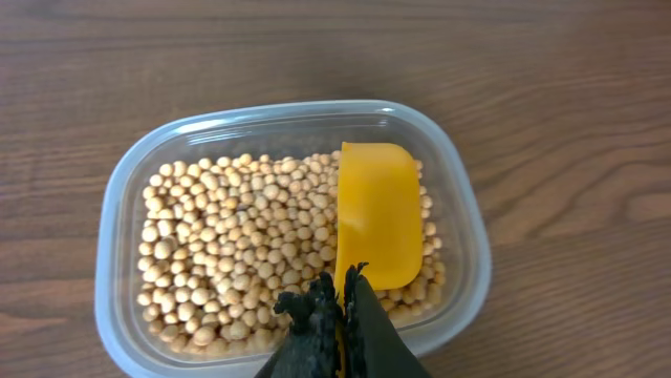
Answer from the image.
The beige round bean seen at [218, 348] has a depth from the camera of 13.4 cm.
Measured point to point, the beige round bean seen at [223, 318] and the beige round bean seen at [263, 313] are 1.7 cm apart.
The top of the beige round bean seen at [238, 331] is 5.9 cm above the tabletop.
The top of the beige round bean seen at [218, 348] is 6.1 cm above the tabletop.
